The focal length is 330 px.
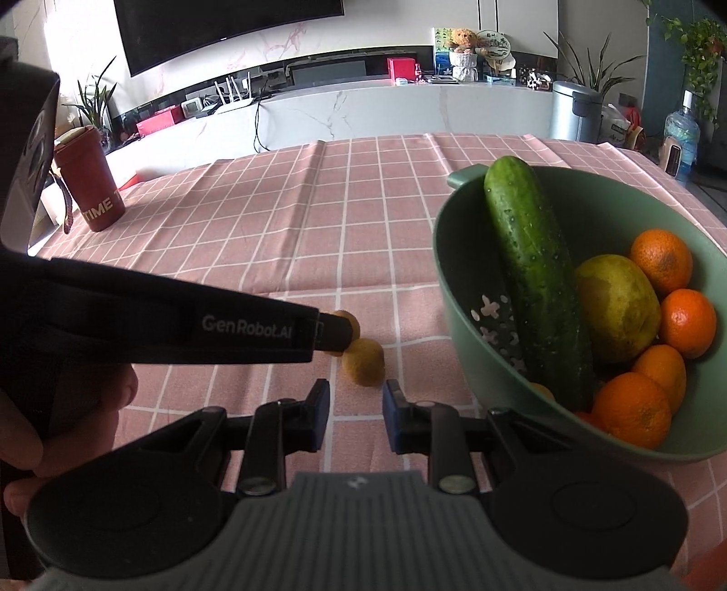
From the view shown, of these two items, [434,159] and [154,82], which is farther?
[154,82]

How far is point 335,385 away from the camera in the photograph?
0.187 meters

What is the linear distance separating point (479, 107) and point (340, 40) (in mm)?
775

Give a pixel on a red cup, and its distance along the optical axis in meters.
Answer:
(93, 182), 0.355 meters

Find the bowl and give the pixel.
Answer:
(464, 291)

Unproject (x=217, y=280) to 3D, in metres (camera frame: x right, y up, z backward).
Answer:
(-0.114, 0.021, -0.260)

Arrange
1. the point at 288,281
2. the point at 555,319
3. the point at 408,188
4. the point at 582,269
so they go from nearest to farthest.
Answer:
the point at 555,319, the point at 582,269, the point at 288,281, the point at 408,188

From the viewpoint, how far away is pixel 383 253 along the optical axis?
26.2cm

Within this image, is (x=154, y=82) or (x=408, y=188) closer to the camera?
(x=408, y=188)

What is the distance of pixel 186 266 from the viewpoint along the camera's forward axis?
28.8cm

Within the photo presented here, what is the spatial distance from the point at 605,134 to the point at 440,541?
2250mm

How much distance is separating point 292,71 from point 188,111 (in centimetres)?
62.9

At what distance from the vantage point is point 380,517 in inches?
1.84

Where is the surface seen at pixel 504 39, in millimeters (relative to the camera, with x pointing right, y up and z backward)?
(756, 1379, -1231)

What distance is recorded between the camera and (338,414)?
0.571ft

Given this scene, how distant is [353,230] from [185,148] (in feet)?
5.467

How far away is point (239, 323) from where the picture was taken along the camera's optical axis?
0.083 metres

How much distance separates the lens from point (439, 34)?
1.280 m

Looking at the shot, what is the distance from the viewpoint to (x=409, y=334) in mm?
206
